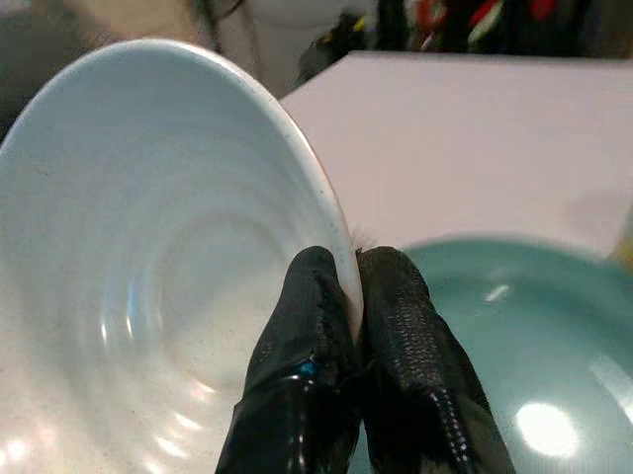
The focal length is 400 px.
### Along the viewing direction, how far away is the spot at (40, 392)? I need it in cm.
about 14.5 cm

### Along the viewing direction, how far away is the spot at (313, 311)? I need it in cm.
about 6.6 cm

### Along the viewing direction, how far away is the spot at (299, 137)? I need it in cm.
about 7.9 cm

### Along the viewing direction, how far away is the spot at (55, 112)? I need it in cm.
about 12.3 cm

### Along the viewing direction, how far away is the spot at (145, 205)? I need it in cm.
about 14.3 cm

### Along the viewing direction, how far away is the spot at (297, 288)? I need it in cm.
about 7.2 cm

